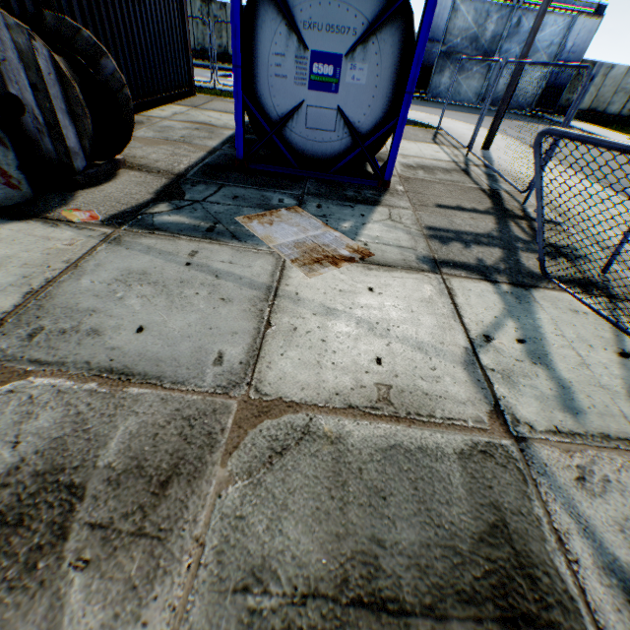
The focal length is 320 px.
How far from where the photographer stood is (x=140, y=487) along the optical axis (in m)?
1.69

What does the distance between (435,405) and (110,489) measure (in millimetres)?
2097

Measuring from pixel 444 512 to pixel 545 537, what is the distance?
0.56 meters

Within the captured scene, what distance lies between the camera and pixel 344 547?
5.23 ft

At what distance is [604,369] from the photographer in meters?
2.85

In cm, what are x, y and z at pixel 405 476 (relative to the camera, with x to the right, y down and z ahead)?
(54, 98, 190)

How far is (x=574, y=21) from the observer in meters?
20.9

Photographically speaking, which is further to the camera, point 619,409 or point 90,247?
point 90,247

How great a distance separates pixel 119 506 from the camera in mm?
1615

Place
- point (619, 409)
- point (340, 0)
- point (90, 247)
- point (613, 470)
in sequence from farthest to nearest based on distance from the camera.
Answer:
1. point (340, 0)
2. point (90, 247)
3. point (619, 409)
4. point (613, 470)

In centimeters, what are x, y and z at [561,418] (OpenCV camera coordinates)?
(186, 78, 237)

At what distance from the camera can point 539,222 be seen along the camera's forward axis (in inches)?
139

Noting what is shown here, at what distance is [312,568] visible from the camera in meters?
1.52

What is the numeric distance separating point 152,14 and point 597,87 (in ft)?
100

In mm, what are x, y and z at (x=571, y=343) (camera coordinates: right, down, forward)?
(2511, 275, 3084)

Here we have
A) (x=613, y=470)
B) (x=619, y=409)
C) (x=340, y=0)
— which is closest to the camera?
(x=613, y=470)

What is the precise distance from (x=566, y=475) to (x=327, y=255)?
2908 mm

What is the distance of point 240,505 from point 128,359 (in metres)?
1.35

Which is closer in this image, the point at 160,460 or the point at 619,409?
the point at 160,460

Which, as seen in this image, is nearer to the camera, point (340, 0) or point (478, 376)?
point (478, 376)

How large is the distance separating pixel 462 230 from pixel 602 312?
210 centimetres

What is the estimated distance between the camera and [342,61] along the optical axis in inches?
193

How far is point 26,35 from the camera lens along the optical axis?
3420mm
